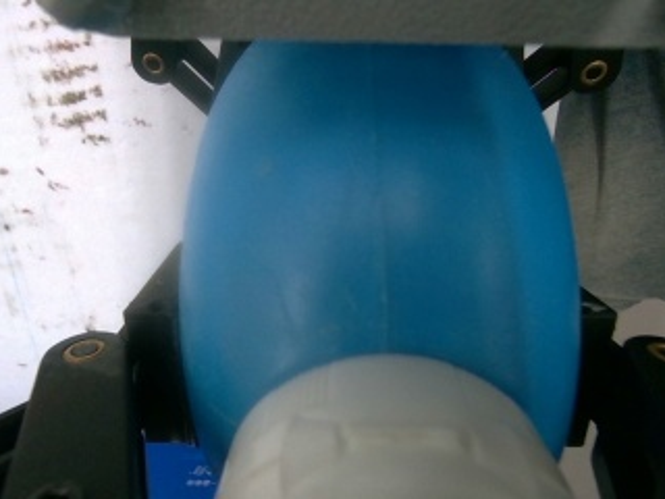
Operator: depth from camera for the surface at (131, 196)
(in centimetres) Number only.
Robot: 23.6
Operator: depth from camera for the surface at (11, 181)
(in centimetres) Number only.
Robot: 23.3
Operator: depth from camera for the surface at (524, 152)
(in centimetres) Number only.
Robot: 6.9
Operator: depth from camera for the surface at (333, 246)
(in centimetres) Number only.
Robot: 6.4
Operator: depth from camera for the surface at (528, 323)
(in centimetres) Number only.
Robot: 6.4
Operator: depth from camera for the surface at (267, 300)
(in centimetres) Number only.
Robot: 6.6
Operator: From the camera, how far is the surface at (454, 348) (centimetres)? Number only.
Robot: 6.4
